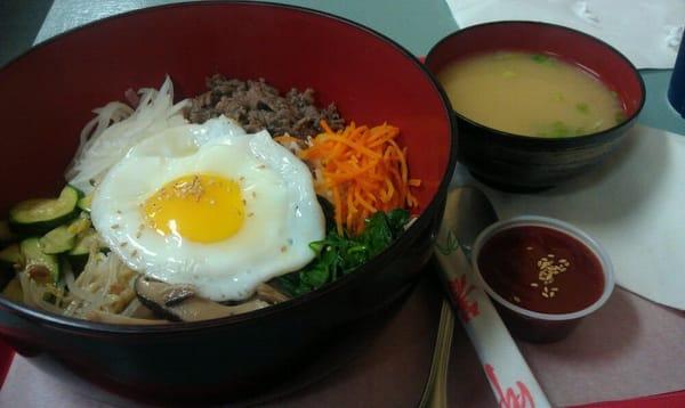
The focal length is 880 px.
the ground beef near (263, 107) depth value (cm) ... 46.1
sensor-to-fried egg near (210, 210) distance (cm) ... 40.9
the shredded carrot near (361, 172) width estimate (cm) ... 5.5
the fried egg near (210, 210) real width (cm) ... 10.7
